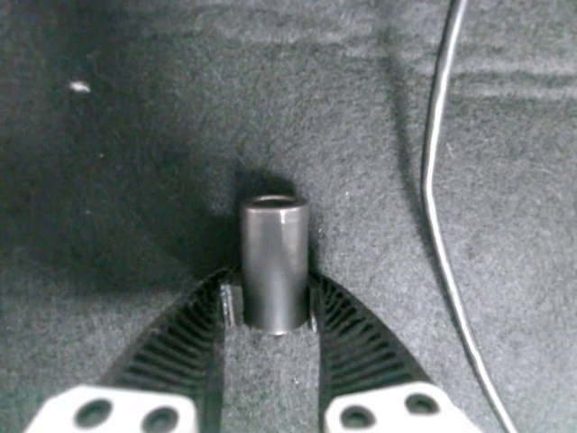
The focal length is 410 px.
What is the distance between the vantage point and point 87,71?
0.12 meters

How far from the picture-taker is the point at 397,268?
12.7 centimetres

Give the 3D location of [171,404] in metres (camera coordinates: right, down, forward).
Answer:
(-0.020, 0.035, 0.074)

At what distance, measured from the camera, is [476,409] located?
0.14m

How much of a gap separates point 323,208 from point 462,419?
66mm

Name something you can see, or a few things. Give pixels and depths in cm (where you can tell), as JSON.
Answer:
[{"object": "white cable", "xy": [428, 180]}, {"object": "dark grey sleeve", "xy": [275, 260], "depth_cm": 10.8}]

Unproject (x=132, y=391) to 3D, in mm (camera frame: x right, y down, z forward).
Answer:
(-28, 34, 77)

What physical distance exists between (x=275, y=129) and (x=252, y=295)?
0.157 feet

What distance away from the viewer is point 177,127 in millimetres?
119

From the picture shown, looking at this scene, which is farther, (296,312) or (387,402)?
(296,312)

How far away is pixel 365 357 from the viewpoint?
8.9 centimetres

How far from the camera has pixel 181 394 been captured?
8.0 centimetres

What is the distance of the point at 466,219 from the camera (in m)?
0.12

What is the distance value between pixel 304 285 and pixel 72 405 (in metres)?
0.06

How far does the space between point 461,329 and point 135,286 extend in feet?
0.34

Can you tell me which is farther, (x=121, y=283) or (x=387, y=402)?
(x=121, y=283)

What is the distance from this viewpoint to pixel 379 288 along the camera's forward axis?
0.13 meters
